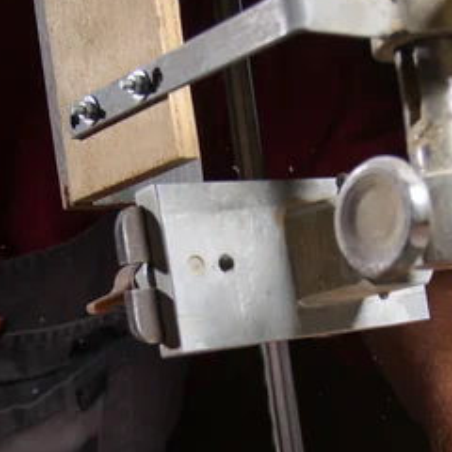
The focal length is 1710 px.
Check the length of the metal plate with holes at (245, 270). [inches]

3.7 in

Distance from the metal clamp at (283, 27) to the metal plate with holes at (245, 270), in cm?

9.6 cm

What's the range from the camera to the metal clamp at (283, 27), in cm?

51.0 cm

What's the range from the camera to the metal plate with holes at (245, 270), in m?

0.574 m

